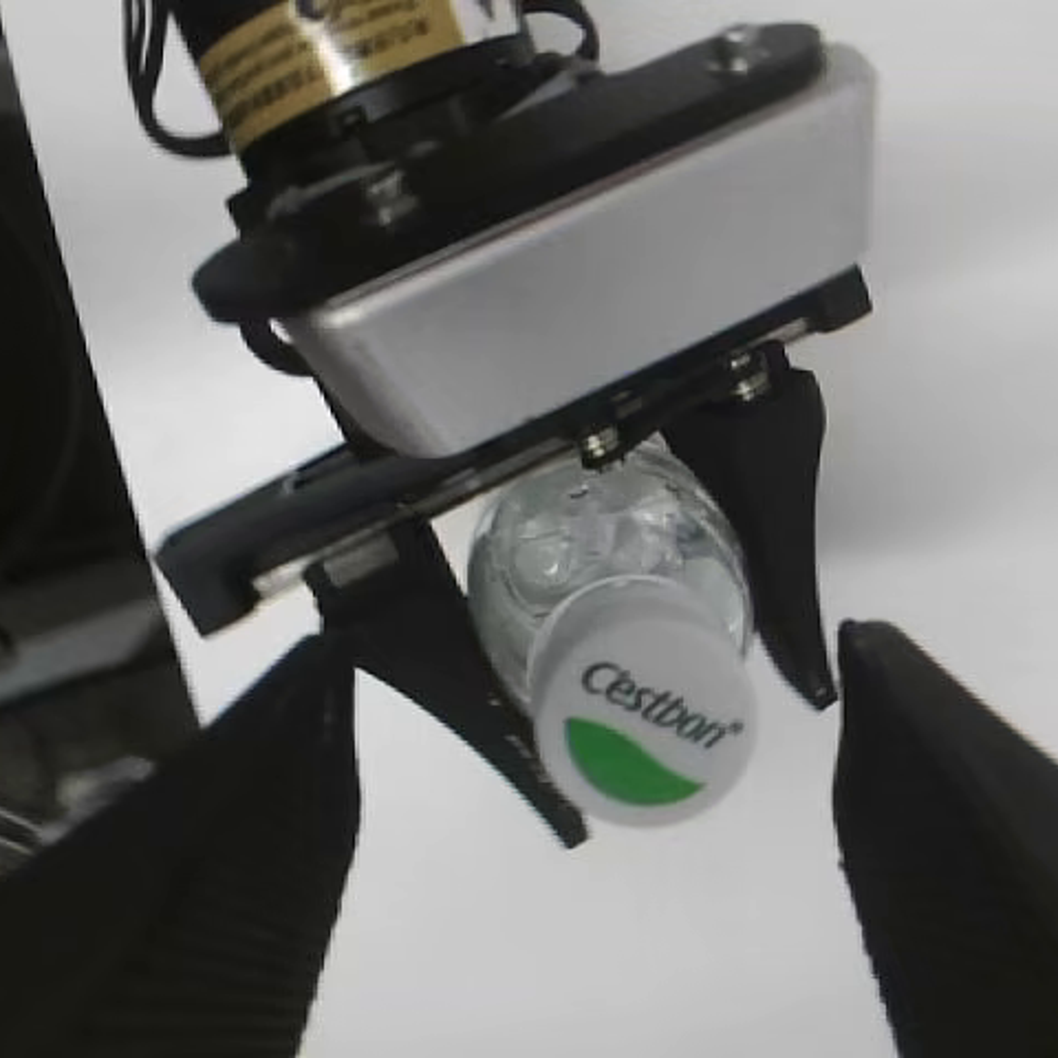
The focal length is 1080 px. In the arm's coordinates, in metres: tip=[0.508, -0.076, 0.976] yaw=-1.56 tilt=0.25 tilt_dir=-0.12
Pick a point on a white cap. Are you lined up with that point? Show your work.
White cap: at (638, 682)
Spot straight below the gripper: (591, 642)
Offset right in the picture ≈ 0.007 m
Offset up in the picture ≈ -0.005 m
Picture right, in the arm's axes = (cos(yaw), sin(yaw)) = (cos(-1.56), sin(-1.56)) = (0.011, -1.000)
Picture up, in the arm's axes = (-sin(yaw), cos(yaw)) = (1.000, 0.011)
Move = offset right × picture right + offset up × picture up = 0.007 × (0.011, -1.000) + (-0.005) × (1.000, 0.011) = (-0.005, -0.007) m
Target = tip + move = (0.508, -0.076) + (-0.005, -0.007) = (0.503, -0.083) m
Distance to move = √((-0.005)² + (-0.007)²) = 0.009 m
Lined up (within 0.02 m)? 0.009 < 0.02, so yes
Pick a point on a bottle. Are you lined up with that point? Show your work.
Bottle: at (653, 748)
Spot straight below the gripper: (591, 642)
Offset right in the picture ≈ 0.009 m
Offset up in the picture ≈ -0.015 m
Picture right, in the arm's axes = (cos(yaw), sin(yaw)) = (cos(-1.56), sin(-1.56)) = (0.011, -1.000)
Picture up, in the arm's axes = (-sin(yaw), cos(yaw)) = (1.000, 0.011)
Move = offset right × picture right + offset up × picture up = 0.009 × (0.011, -1.000) + (-0.015) × (1.000, 0.011) = (-0.015, -0.009) m
Target = tip + move = (0.508, -0.076) + (-0.015, -0.009) = (0.493, -0.085) m
Distance to move = √((-0.015)² + (-0.009)²) = 0.017 m
Lined up (within 0.02 m)? 0.017 < 0.02, so yes
